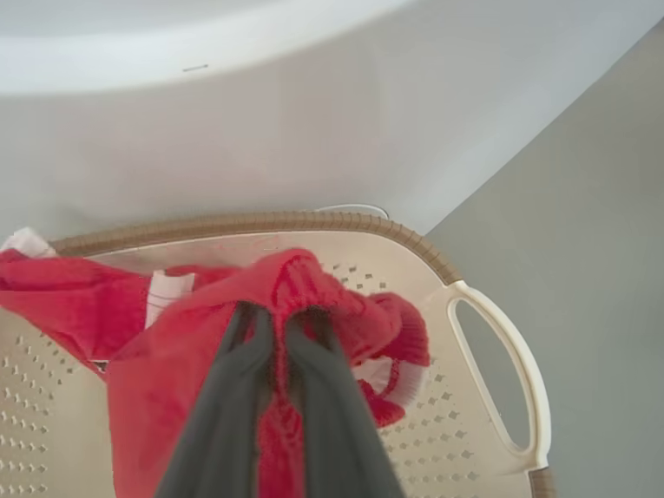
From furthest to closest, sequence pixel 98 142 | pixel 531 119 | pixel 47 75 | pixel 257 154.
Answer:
1. pixel 531 119
2. pixel 257 154
3. pixel 98 142
4. pixel 47 75

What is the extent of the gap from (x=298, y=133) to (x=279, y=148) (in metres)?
0.01

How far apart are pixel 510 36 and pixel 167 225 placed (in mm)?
201

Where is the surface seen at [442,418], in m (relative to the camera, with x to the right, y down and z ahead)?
(0.070, 0.110, 0.282)

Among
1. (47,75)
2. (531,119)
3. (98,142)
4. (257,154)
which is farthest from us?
(531,119)

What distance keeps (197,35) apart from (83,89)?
5.0 centimetres

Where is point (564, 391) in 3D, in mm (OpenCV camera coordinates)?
(247, 153, 479)

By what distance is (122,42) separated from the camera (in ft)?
0.51

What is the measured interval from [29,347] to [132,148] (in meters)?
0.14

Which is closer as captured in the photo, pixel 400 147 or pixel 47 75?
pixel 47 75

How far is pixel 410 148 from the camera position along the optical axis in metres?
0.27

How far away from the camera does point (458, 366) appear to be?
0.27 meters

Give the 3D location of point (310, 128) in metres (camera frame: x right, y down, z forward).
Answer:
(-0.011, -0.062, 0.220)

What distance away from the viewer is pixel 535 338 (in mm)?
503

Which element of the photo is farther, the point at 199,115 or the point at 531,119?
the point at 531,119

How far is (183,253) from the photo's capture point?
10.02 inches

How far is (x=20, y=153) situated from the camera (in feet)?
0.56

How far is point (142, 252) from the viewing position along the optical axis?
239 mm

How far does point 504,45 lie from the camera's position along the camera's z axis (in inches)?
8.26

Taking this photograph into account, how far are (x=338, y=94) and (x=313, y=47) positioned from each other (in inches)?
1.28

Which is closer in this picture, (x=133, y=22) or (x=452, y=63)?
(x=133, y=22)

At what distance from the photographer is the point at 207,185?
0.772 feet

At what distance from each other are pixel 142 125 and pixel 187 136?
0.02 m
